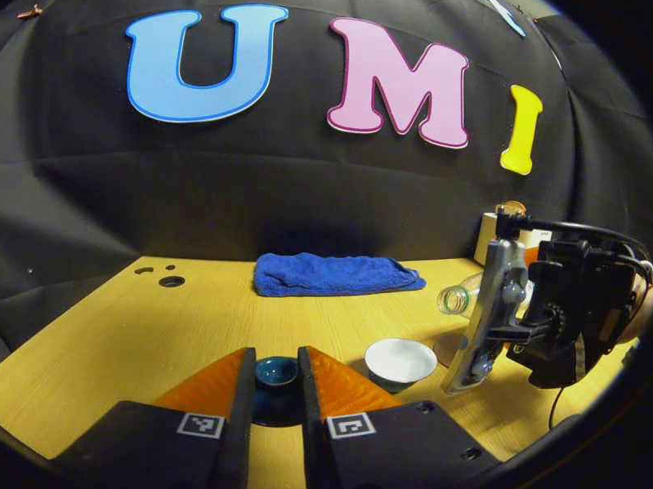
Question: Which is farther from the spot the photo was taken from, the spot at (353, 300) or the spot at (341, 329)?
Answer: spot at (353, 300)

Question: which is deeper the spot at (318, 199) or the spot at (405, 320)
Answer: spot at (318, 199)

Question: Compute the depth of the spot at (154, 80) in camera coordinates. Measure in mm. Just the number.
Answer: 292

Question: From where the camera sits, does the spot at (295, 172) lie nearer than the spot at (364, 415)? Yes or no?
Answer: no

